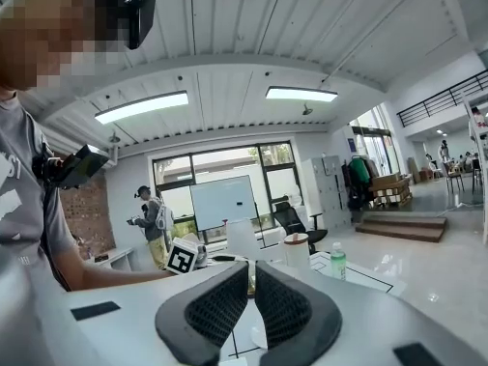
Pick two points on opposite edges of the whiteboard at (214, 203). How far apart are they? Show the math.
Real size ~ 118.3 cm
Endpoints: (193, 208), (253, 196)
Size in pixels = sqrt((253 - 193)**2 + (208 - 196)**2) = 61 px
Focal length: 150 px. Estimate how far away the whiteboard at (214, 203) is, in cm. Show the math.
Distance from the camera = focal length * real size / size in pixels = 150 * 118.3 / 61 = 290.9 cm
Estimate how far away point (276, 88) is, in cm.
162.1
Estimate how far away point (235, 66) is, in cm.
134.0
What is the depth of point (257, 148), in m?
3.636
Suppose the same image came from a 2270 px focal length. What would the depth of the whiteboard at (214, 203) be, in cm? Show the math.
Distance from the camera = focal length * real size / size in pixels = 2270 * 118.3 / 61 = 4402.3 cm
